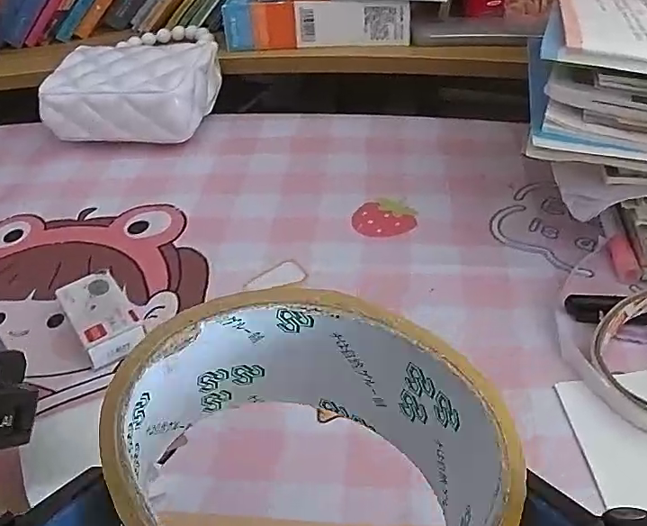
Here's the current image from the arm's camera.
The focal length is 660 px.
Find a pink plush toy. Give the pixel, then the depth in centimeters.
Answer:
no pink plush toy visible
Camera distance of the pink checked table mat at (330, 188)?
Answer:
41.5 cm
